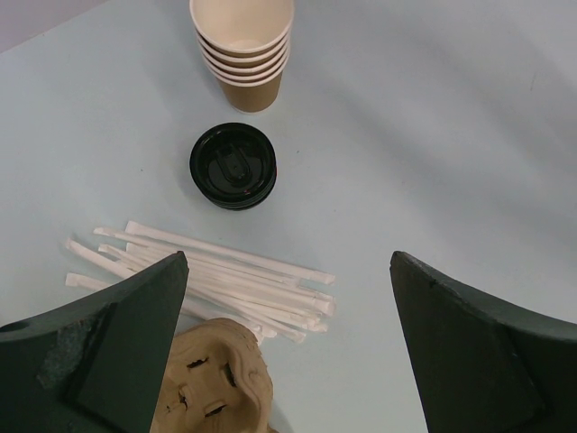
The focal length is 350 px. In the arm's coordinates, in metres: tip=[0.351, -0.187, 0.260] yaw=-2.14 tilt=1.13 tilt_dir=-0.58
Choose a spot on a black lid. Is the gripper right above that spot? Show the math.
Black lid: at (233, 161)
Going straight down, the gripper lands at: (288, 289)
Gap right in the image ≈ -0.058 m
Gap up in the image ≈ 0.136 m
Image right, in the arm's axes = (cos(yaw), sin(yaw)) = (cos(-2.14), sin(-2.14)) = (-0.539, -0.842)
Image up, in the arm's axes = (-sin(yaw), cos(yaw)) = (0.842, -0.539)
Move = gap right × image right + gap up × image up = -0.058 × (-0.539, -0.842) + 0.136 × (0.842, -0.539) = (0.146, -0.024) m
Goal = tip + move = (0.351, -0.187) + (0.146, -0.024) = (0.497, -0.211) m
Distance to move = √(0.146² + (-0.024)²) = 0.148 m
Lined up (within 0.02 m)? 0.148 ≥ 0.02, so no
